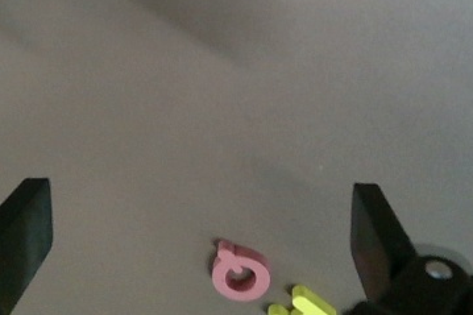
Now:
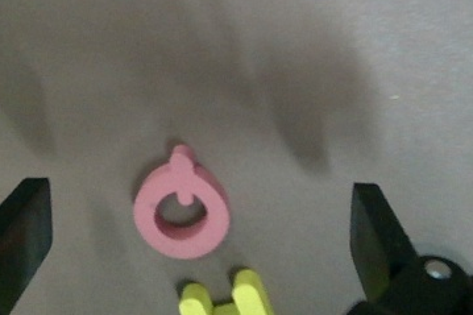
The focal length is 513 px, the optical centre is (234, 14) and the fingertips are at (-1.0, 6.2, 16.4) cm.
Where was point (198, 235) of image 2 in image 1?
[255, 285]
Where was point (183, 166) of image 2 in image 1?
[226, 254]
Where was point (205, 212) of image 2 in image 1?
[253, 272]
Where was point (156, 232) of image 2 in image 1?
[231, 291]
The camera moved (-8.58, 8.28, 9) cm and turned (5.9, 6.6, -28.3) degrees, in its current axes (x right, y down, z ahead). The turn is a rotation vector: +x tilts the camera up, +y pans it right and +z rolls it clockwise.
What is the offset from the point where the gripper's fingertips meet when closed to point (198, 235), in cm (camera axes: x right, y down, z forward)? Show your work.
Match in image 1: (255, 285)
Lens distortion: small
With the camera's turn undone = (255, 285) rotated by (-5.9, -6.6, 28.3) degrees = (42, 320)
Disparity in x = 42 - 198 = -156 px
Pixels from centre = 42 - 234 = -192 px
Depth = (focal length * move right - pixels from centre * move ahead) / disparity = (513 * (-8.58) - (-192) * 9) / (-156) = (-4401.54 - (-1728)) / (-156) = -2673.54 / (-156) = 17.1 cm
Right of the camera = (x - centre x) * depth / focal length = (198 - 234) * 17.1 / 513 = -1.2 cm
Down from the camera = (y - centre y) * depth / focal length = (235 - 14) * 17.1 / 513 = 7.4 cm
From the fingertips = (right, down, depth) - fingertips = (-1.2, 7.4, 17.1) - (-1.0, 6.2, 16.4) = (-0.2, 1.2, 0.7) cm
Is that point where the fingertips would close? maybe
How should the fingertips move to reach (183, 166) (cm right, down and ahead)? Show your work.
Match in image 1: (226, 254)
Lens distortion: small
With the camera's turn undone = (226, 254) rotated by (-5.9, -6.6, 28.3) degrees = (31, 275)
Disparity in x = 31 - 183 = -152 px
Pixels from centre = 31 - 234 = -203 px
Depth = (focal length * move right - pixels from centre * move ahead) / disparity = (513 * (-8.58) - (-203) * 9) / (-152) = (-4401.54 - (-1827)) / (-152) = -2574.54 / (-152) = 16.9 cm
Right of the camera = (x - centre x) * depth / focal length = (183 - 234) * 16.9 / 513 = -1.7 cm
Down from the camera = (y - centre y) * depth / focal length = (166 - 14) * 16.9 / 513 = 5.0 cm
From the fingertips = (right, down, depth) - fingertips = (-1.7, 5.0, 16.9) - (-1.0, 6.2, 16.4) = (-0.7, -1.2, 0.5) cm
Is that point where the fingertips would close? maybe
